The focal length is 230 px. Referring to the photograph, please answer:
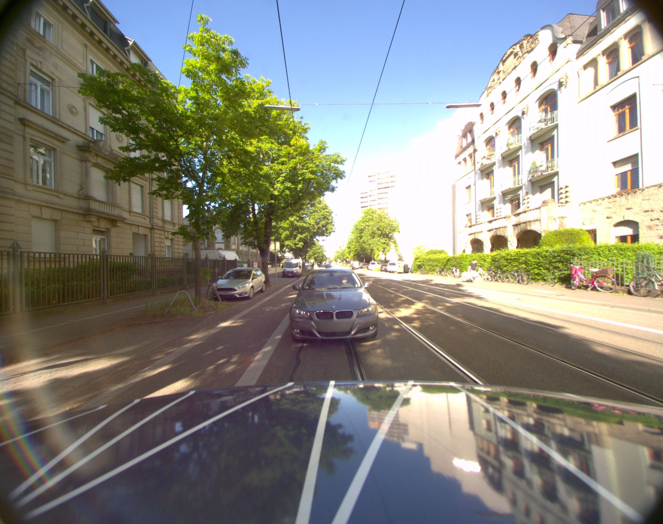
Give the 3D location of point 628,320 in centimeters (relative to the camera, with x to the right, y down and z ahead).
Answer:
(803, 152, 631)

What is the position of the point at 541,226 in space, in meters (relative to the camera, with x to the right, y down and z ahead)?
(15.02, -2.72, 16.76)

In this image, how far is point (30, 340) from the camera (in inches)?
210

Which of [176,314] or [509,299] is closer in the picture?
[176,314]

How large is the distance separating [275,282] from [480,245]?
2223 centimetres

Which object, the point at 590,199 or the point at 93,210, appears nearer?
the point at 93,210

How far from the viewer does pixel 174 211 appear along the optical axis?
72.6ft

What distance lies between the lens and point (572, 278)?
427 inches

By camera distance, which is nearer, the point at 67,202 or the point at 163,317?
the point at 163,317

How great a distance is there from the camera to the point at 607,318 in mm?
6528

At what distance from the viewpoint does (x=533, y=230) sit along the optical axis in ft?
56.8

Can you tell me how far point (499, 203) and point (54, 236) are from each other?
3326 cm

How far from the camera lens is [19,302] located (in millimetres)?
6672

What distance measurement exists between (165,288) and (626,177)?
27119mm

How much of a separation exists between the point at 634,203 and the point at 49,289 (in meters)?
27.2

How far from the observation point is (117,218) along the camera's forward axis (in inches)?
614

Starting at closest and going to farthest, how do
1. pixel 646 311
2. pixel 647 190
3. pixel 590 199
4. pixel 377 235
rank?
pixel 646 311
pixel 647 190
pixel 590 199
pixel 377 235

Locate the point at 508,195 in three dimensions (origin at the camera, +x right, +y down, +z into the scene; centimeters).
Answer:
(1645, -645, 2179)

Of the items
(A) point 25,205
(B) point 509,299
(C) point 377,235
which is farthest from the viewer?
(C) point 377,235

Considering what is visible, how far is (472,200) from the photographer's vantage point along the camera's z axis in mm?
27685

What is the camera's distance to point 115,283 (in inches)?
376

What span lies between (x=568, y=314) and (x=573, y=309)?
1031mm

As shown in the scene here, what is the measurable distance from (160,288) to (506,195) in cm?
2846
